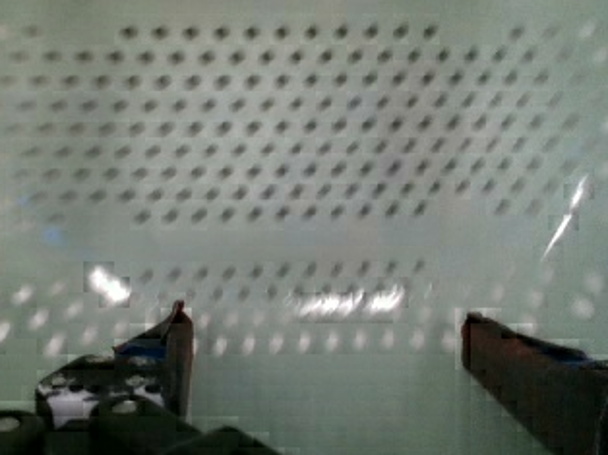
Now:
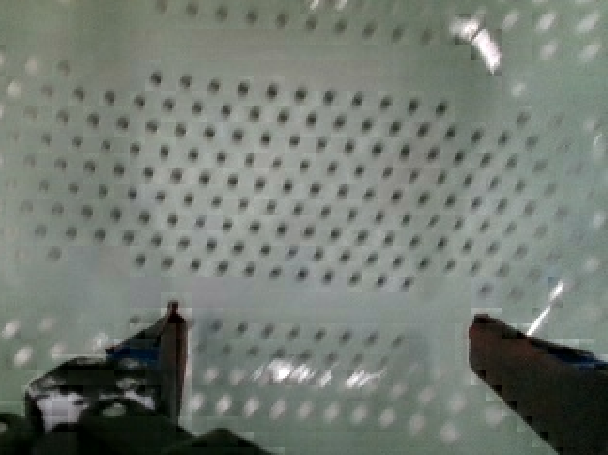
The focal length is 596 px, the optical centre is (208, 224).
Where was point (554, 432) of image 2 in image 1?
on the gripper
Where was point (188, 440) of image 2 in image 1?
on the gripper
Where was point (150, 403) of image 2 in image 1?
on the gripper
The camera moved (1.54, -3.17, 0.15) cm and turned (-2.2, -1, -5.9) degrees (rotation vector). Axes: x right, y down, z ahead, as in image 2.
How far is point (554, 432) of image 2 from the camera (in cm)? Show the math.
In image 1: it moves with the camera, so can't triangulate
Depth ~ 13.1 cm
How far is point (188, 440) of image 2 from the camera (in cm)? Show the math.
In image 1: it moves with the camera, so can't triangulate
Depth ~ 8.9 cm
